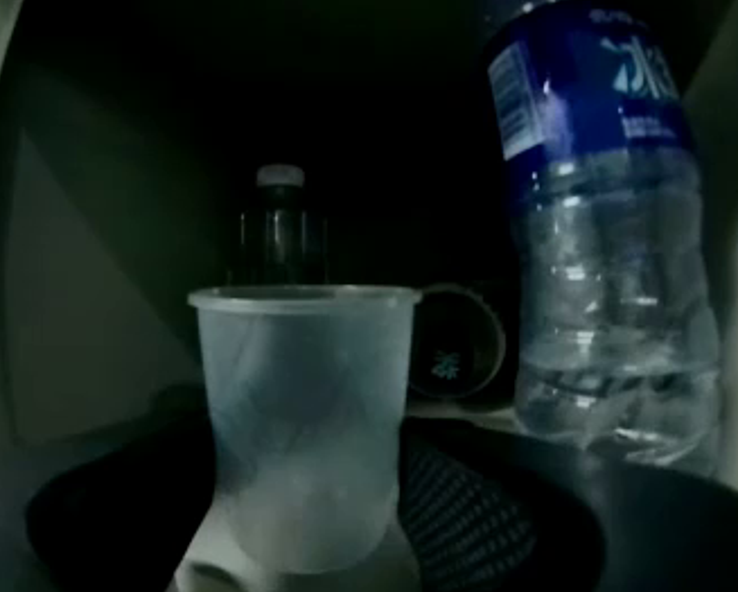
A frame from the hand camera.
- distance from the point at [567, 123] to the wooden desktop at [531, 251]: wooden desktop not found
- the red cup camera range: not in view
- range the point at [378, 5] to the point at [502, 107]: 4.3 inches
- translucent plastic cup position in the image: [303, 412]
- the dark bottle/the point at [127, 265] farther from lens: the dark bottle
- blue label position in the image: [587, 96]
